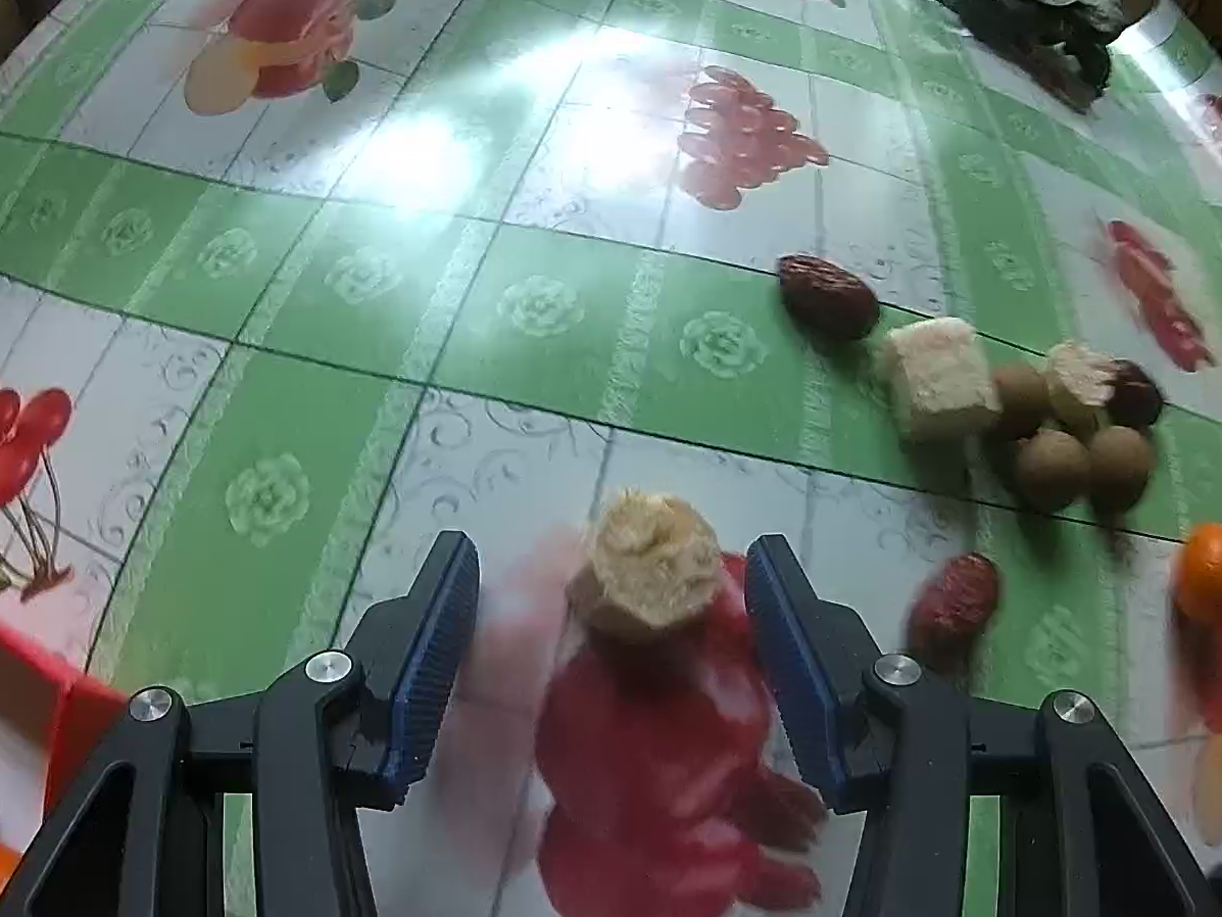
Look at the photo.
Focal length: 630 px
the beige chunk at (653, 570) est. width: 0.026 metres
distance camera to the beige chunk at (653, 570): 0.116 metres
